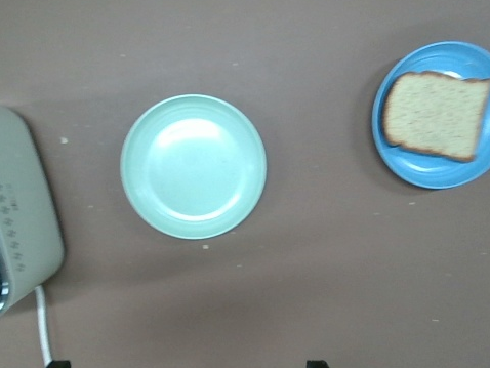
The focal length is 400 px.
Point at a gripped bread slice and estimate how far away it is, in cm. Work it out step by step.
Location: (434, 111)
Edges: (385, 100), (482, 121)
Apparent size = √((482 − 385)² + (121 − 100)²) = 99 px
Real size ≈ 14.0 cm
Depth = focal length × real size / apparent size = 400 × 14.0 / 99 = 56.6 cm
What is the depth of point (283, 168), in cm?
57.6
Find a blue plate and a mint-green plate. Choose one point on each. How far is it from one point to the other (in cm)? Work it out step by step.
Blue plate: pixel (459, 59), depth ≈ 55.0 cm
Mint-green plate: pixel (193, 155), depth ≈ 56.4 cm
Gap in the image plane ≈ 39.6 cm
Depth gap = 56.4 − 55.0 = 1.4 cm
Distance = √(gap in the image plane² + depth gap²) = √(39.6² + 1.4²) = 39.6 cm
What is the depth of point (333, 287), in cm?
60.6
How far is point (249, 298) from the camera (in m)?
0.607
